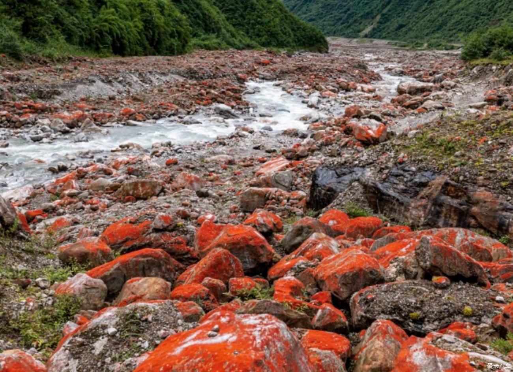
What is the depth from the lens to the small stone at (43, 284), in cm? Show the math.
Edges: (35, 283), (50, 283)
Physical size across the line of sight ≈ 20.3 cm
Size in pixels = 50 - 35 = 15 px
Focal length ≈ 400 px
Distance = focal length * physical size / size in pixels = 400 * 20.3 / 15 = 541.3 cm
